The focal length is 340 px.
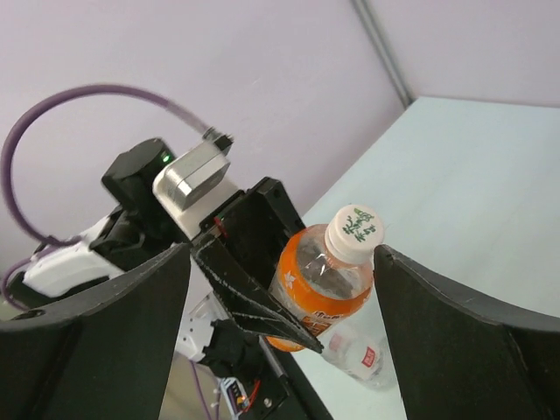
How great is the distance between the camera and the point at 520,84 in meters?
0.69

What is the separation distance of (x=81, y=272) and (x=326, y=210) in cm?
57.9

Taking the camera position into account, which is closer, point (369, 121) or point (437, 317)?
point (437, 317)

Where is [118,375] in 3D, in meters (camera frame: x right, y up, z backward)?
(-0.042, -0.041, -0.085)

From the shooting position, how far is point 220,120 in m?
0.80

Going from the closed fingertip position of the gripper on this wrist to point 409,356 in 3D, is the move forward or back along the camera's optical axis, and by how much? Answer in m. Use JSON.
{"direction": "back", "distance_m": 0.042}

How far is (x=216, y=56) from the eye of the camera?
743 mm

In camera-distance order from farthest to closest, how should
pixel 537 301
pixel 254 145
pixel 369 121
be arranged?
pixel 369 121 → pixel 254 145 → pixel 537 301

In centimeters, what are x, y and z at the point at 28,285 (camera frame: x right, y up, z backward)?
(-34.8, -10.0, -46.0)

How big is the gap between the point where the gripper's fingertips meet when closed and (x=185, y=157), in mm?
129

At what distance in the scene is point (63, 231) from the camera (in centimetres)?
72.8

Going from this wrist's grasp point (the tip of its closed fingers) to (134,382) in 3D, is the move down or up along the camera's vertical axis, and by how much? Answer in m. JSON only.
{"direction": "down", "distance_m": 0.031}

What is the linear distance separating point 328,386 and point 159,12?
30.18 inches

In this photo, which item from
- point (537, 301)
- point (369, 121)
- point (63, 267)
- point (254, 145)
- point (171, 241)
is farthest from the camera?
point (369, 121)

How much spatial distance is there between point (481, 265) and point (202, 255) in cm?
48.4

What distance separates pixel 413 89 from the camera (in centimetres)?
94.6

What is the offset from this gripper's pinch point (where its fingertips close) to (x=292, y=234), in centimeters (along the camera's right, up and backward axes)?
(0.9, -0.2, -14.5)

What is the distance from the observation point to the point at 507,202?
59.1cm

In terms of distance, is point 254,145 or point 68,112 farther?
point 254,145

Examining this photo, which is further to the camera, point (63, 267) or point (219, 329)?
point (219, 329)

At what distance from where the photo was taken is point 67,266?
1.414 feet

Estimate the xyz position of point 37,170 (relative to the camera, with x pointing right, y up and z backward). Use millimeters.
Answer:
(-487, 83, -668)

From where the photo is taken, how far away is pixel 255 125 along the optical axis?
836 mm

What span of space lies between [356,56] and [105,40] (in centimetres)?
58.4

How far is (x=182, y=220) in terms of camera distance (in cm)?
26.9

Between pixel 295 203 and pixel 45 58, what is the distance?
0.64 m

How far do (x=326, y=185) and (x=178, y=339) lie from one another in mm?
589
